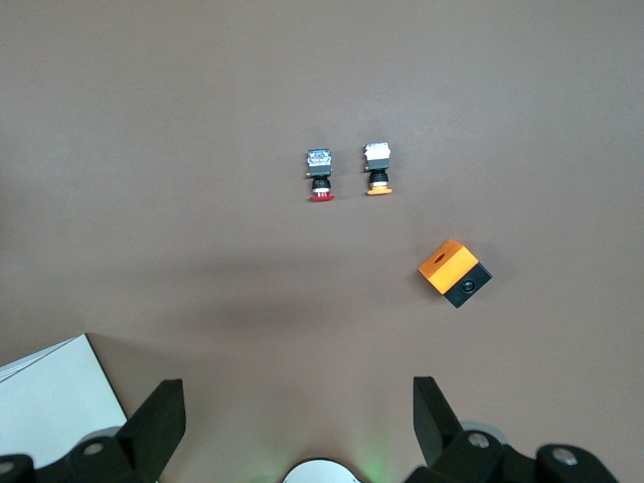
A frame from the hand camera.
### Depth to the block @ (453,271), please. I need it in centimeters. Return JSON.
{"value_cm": 56.5}

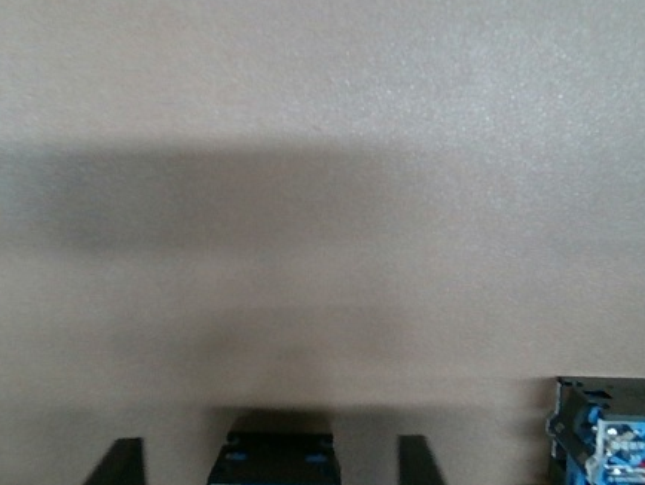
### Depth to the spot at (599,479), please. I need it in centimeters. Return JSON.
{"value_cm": 14.1}

